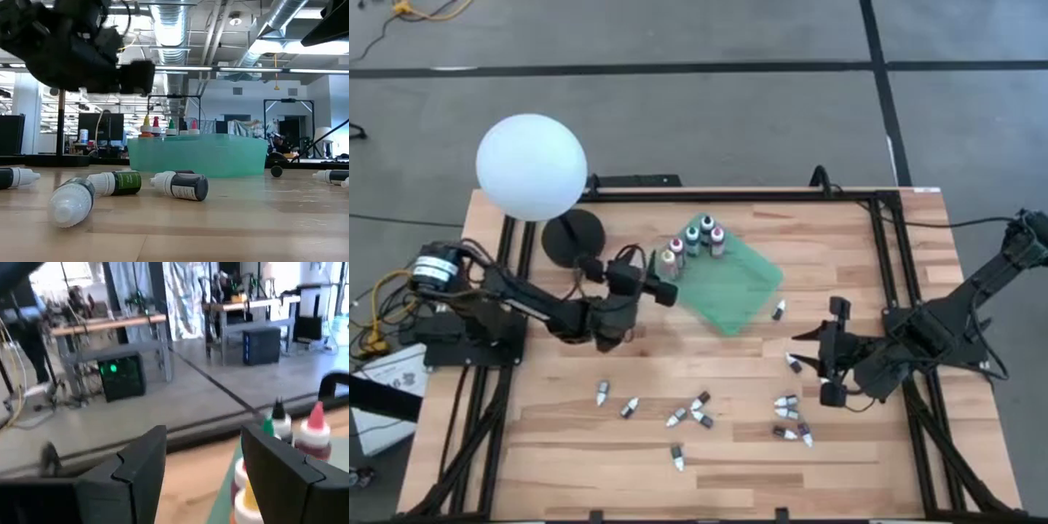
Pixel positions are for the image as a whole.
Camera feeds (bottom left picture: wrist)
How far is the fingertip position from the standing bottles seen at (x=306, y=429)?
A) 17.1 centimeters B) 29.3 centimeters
A
